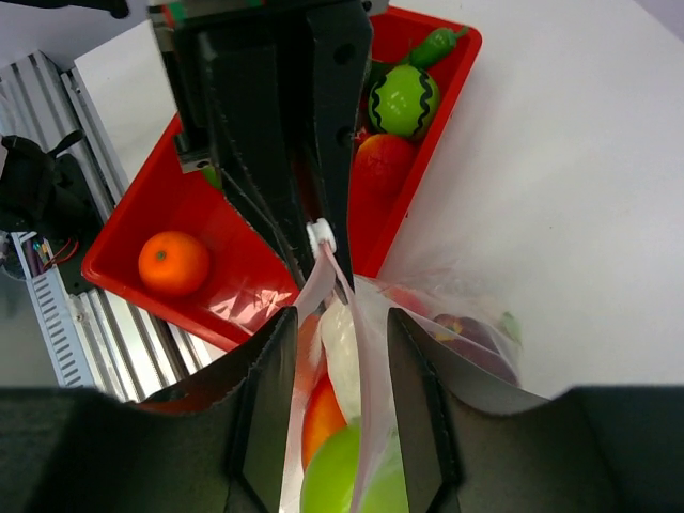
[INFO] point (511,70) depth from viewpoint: 537 mm
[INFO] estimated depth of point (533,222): 476 mm
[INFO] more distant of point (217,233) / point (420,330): point (217,233)
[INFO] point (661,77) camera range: 510 mm
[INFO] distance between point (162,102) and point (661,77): 650 mm
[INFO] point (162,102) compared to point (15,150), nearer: point (15,150)
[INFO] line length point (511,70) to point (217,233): 429 mm
